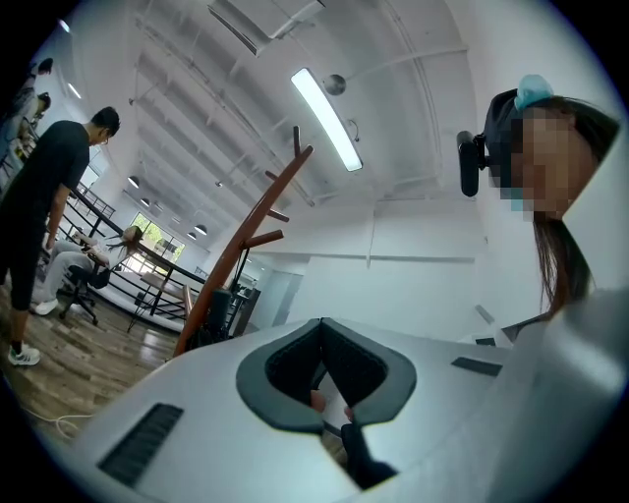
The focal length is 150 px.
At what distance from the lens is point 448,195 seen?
1.577 metres

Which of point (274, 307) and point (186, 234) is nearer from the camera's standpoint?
point (274, 307)

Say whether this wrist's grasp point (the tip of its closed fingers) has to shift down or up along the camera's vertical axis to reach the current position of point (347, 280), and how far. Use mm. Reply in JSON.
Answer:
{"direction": "down", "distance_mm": 351}

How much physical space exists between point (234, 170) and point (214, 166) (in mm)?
809

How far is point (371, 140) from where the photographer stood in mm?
1598

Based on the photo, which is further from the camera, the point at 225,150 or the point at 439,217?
the point at 225,150

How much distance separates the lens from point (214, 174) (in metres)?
3.148

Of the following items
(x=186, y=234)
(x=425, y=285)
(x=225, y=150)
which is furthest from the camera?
(x=186, y=234)

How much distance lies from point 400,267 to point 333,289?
87.3cm

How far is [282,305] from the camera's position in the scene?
4430mm

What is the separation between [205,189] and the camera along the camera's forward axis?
151.07 inches

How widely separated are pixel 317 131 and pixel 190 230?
21.408 ft

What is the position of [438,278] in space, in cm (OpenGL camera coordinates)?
(129.7, -31.1, -129.0)

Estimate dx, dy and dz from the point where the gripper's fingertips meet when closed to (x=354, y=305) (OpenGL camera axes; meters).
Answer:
(0.446, -0.612, -1.557)

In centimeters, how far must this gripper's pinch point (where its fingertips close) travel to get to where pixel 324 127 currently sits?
169.8

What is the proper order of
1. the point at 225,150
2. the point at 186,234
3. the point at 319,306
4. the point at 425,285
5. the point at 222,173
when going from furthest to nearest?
1. the point at 186,234
2. the point at 222,173
3. the point at 225,150
4. the point at 319,306
5. the point at 425,285

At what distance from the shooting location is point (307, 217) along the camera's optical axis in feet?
9.874

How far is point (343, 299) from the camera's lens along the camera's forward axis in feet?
5.796

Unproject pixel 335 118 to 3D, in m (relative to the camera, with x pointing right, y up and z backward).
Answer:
(0.185, 1.238, -1.124)

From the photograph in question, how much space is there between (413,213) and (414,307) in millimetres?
1218

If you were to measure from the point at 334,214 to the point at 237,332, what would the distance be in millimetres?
2857

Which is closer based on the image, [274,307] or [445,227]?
[445,227]

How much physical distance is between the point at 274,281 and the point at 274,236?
5142 millimetres

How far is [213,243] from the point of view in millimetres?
6023

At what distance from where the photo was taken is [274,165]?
249.0 centimetres

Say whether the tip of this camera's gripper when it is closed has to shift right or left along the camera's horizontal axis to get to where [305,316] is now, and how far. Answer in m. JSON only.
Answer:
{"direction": "left", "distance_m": 0.154}

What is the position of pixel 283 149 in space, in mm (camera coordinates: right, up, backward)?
(-543, 1664, -2176)
